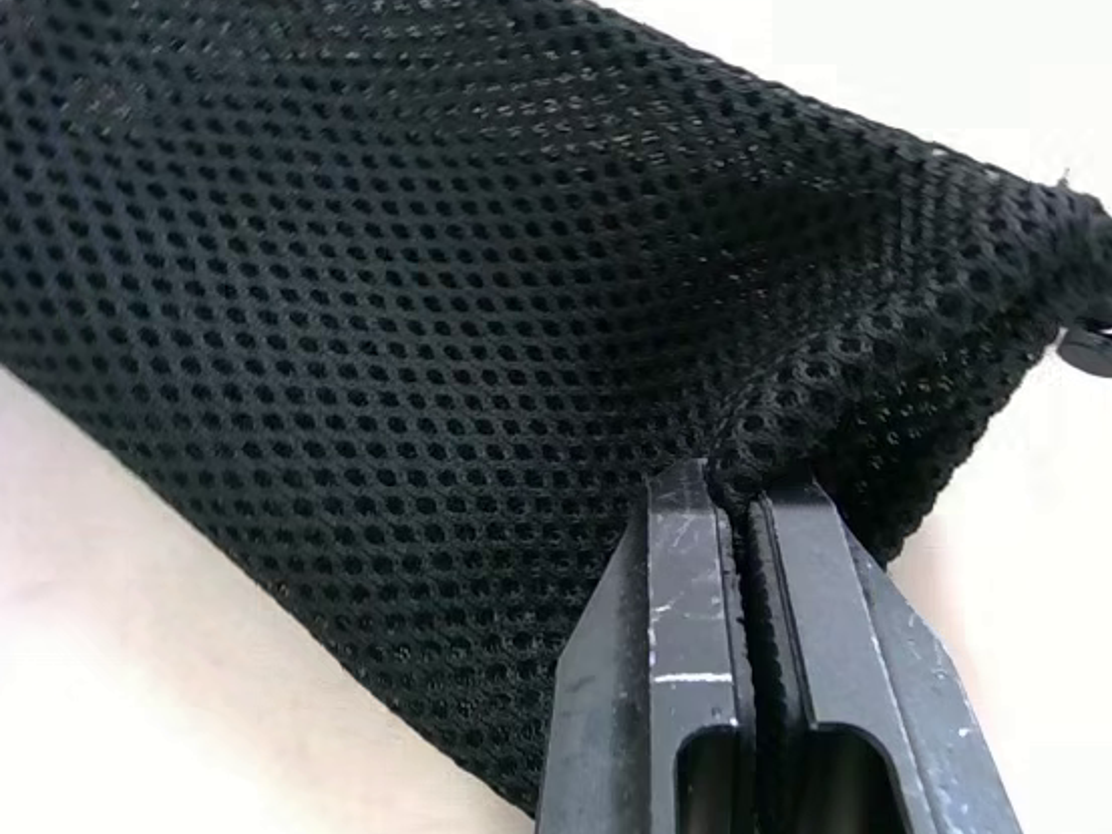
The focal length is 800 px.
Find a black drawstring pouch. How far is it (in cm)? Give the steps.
Location: (395, 248)
Edge pixels: (384, 703), (658, 35)
Apparent size = sqrt((658 - 384)^2 + (703 - 35)^2) = 722 px
Real size ≈ 9.9 cm
Depth = focal length * real size / apparent size = 800 * 9.9 / 722 = 11.0 cm
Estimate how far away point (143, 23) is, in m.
0.12
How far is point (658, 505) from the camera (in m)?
0.07
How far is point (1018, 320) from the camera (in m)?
0.09
